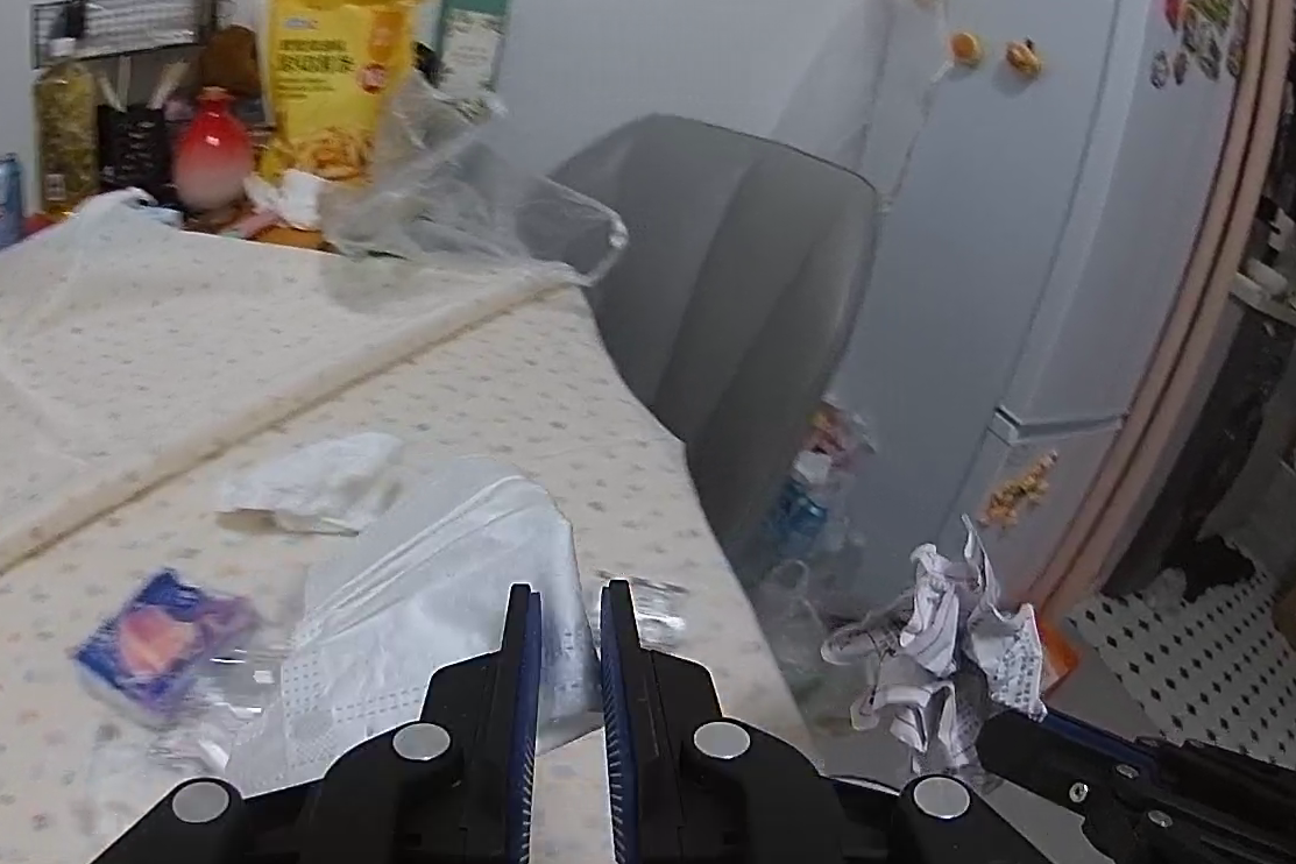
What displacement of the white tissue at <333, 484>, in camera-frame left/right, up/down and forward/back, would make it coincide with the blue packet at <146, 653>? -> 5.6 cm left; 6.3 cm down; 9.4 cm back
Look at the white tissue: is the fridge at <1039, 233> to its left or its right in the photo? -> right
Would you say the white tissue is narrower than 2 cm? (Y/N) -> N
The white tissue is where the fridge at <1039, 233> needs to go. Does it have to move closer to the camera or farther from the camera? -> closer
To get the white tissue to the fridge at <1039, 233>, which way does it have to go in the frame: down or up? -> up
